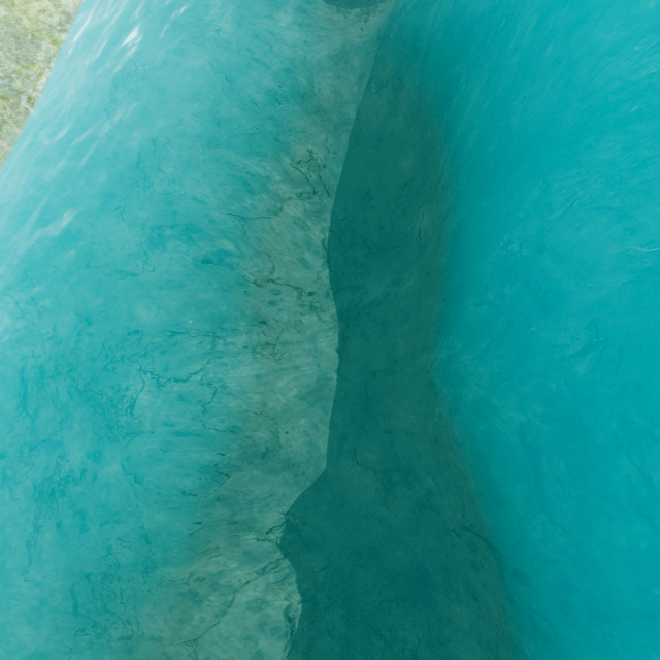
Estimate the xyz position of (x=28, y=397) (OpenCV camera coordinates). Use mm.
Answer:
(-7448, 1668, 8148)

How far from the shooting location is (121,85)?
911cm

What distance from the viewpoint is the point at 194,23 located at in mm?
9727

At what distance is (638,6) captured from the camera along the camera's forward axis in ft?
11.7

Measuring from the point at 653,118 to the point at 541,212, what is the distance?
122 cm

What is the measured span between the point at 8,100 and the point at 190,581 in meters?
13.0

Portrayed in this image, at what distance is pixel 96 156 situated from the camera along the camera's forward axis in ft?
29.0

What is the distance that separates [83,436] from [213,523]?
3.70 m

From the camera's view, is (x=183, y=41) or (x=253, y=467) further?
(x=183, y=41)

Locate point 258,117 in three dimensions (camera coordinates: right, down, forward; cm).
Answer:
(-215, -640, 991)

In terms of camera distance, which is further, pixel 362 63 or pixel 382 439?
pixel 362 63

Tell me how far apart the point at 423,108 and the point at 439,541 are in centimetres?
1097

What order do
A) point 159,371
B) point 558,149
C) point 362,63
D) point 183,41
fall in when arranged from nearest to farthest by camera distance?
1. point 558,149
2. point 159,371
3. point 183,41
4. point 362,63

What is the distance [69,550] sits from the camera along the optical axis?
740cm

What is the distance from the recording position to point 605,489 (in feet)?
11.0

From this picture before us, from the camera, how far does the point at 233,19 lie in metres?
10.0

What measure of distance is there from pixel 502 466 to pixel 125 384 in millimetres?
7803

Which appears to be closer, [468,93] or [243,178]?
[468,93]

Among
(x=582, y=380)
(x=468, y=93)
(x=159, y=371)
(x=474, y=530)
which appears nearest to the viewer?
(x=582, y=380)

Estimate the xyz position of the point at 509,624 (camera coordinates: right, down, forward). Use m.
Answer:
(2.78, 4.55, 5.10)

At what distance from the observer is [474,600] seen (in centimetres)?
668

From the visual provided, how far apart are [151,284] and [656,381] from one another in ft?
30.8

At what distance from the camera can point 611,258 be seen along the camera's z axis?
136 inches
